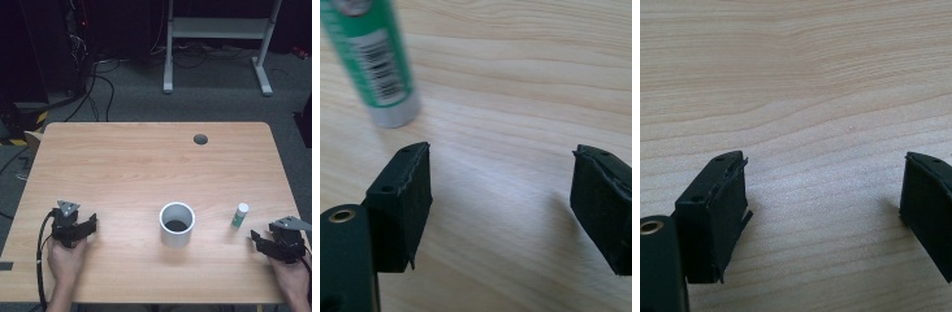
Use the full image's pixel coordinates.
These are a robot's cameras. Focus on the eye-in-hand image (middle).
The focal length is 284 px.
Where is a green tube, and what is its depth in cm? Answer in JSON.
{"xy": [372, 61], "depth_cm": 10.0}
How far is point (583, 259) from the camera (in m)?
0.103
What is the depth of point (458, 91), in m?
0.141
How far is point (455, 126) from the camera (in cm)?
13.1
